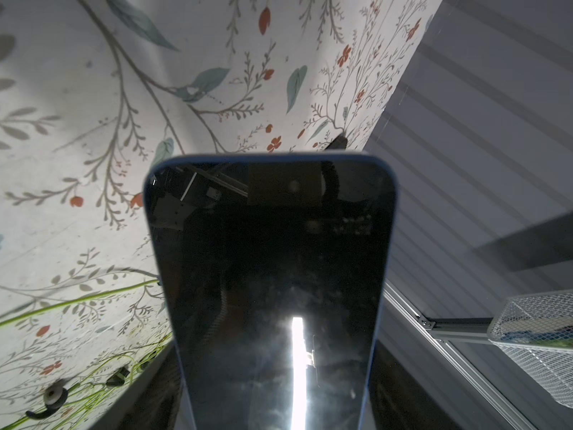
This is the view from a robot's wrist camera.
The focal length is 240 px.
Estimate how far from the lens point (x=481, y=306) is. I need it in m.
0.571 meters

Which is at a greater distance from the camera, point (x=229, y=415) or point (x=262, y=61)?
point (x=262, y=61)

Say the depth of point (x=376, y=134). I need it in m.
0.489 meters

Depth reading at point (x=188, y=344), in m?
0.083 meters

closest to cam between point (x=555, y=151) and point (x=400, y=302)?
point (x=555, y=151)

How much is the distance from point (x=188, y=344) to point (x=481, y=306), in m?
0.694 meters

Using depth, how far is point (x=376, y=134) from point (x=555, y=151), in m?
0.243 meters

